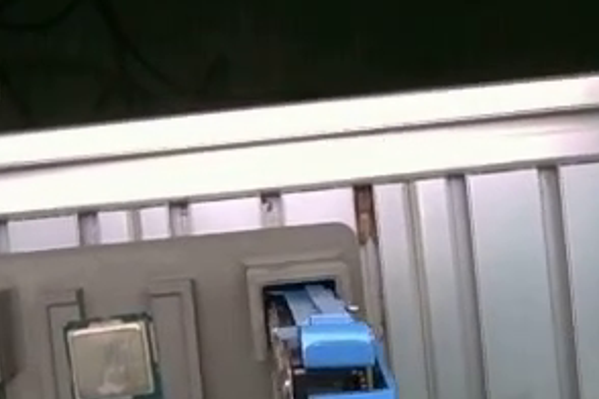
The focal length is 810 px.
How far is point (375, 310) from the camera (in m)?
0.353
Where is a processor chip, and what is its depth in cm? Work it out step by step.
Location: (111, 353)
Edges: (71, 368), (154, 357)
Size in the image = sqrt((154 - 71)**2 + (368 - 357)**2) = 84 px
Actual size ~ 3.4 cm
Depth = focal length * actual size / size in the image = 810 * 3.4 / 84 = 32.8 cm
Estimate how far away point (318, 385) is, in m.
0.194
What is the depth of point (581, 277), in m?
0.345
